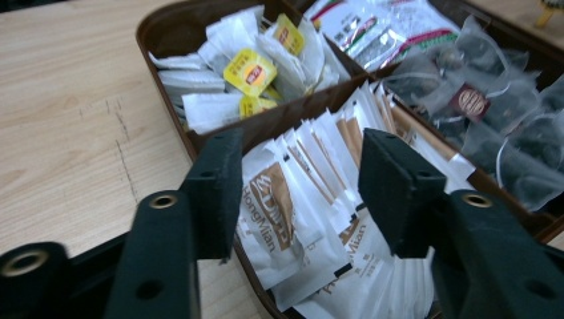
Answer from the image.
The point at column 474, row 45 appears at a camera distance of 20.7 cm.
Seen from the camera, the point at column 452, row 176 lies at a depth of 14.3 cm.
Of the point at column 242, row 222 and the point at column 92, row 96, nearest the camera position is the point at column 242, row 222.
